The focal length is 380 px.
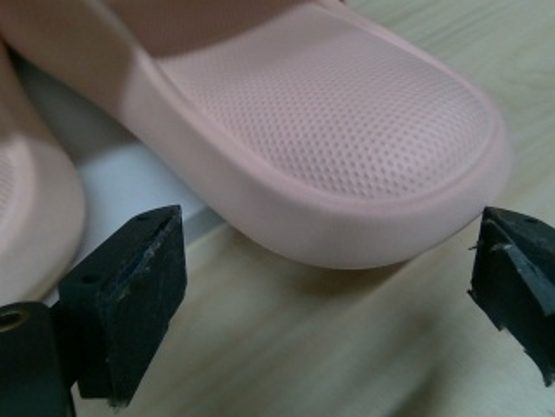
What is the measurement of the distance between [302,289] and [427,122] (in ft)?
0.20

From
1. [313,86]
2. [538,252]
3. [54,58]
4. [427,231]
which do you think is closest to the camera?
[538,252]

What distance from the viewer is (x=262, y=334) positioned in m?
0.11

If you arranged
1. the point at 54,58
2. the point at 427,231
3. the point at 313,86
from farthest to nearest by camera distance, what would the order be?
1. the point at 54,58
2. the point at 313,86
3. the point at 427,231

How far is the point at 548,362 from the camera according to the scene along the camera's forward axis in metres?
0.07

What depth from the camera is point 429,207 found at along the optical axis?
9.5 cm

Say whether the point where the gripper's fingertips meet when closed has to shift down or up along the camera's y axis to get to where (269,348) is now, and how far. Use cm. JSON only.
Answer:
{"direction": "down", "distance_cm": 3.3}

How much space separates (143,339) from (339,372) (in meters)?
0.06

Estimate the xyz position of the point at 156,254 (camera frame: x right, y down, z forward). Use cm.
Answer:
(-2.6, 1.0, 8.3)

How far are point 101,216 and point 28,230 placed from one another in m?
0.03

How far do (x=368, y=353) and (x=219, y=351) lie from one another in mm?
43

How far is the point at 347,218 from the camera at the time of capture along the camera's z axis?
0.09m

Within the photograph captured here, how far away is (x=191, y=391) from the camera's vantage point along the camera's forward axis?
4.11 inches

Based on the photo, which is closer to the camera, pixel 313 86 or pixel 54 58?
pixel 313 86

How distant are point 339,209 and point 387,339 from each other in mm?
43

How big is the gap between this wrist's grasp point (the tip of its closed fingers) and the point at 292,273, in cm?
2.0

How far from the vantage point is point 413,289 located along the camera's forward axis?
0.379ft

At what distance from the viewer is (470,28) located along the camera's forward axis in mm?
204

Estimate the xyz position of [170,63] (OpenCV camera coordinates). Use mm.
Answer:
(-35, -49, 128)

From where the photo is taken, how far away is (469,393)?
9.7cm

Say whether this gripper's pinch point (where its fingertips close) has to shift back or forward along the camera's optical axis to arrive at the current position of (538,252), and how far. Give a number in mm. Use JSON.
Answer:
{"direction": "back", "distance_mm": 40}

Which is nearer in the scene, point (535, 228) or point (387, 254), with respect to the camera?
point (535, 228)

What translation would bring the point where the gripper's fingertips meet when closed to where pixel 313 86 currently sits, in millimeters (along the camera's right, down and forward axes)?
(-5, -46, 5)

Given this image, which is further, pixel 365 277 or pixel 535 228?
pixel 365 277

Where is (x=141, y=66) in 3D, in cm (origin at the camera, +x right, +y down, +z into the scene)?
(-4.2, -4.4, 12.0)

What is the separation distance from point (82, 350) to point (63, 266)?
0.05 meters

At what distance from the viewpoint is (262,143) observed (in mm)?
106
